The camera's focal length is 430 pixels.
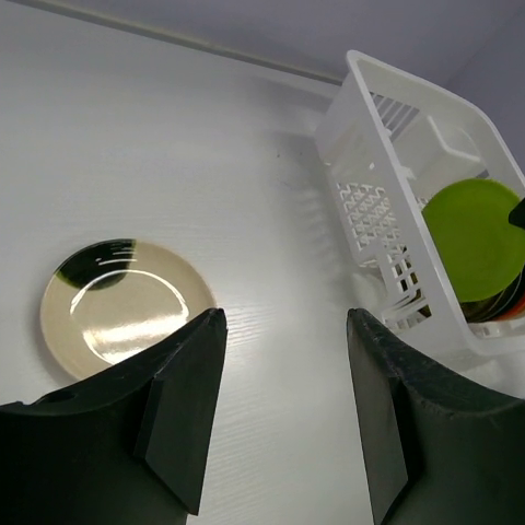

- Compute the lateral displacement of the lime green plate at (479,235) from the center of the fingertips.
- Right: 8.6 inches
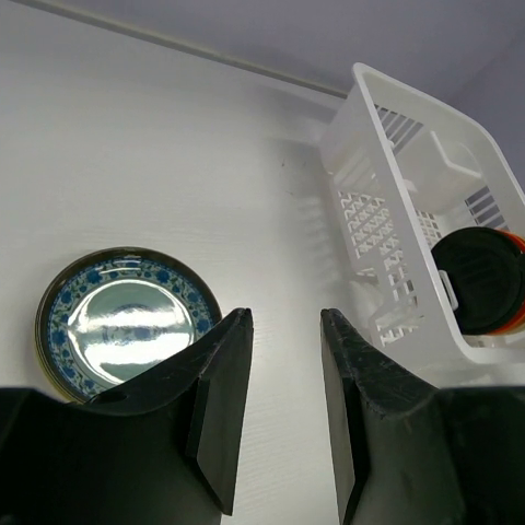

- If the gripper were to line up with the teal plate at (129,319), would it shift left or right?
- Left
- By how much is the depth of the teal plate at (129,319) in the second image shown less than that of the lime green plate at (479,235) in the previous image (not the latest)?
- 5.0 inches
